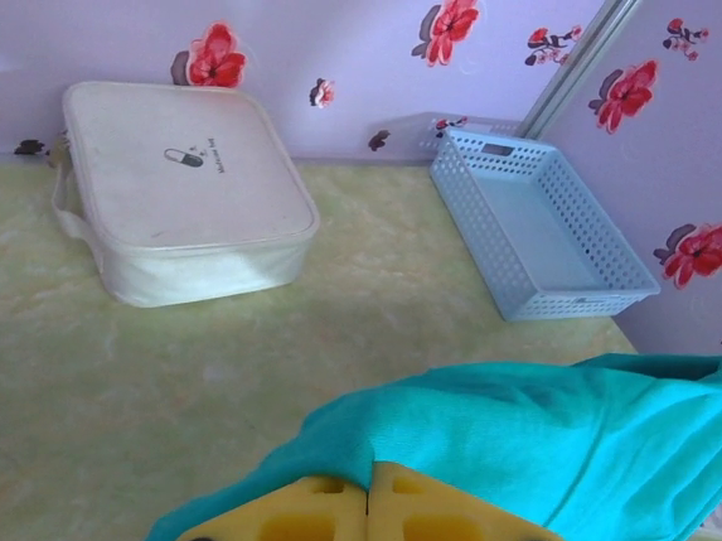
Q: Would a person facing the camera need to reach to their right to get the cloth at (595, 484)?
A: No.
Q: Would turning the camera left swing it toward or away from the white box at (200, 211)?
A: Toward.
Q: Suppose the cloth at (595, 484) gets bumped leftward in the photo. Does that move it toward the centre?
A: Yes.
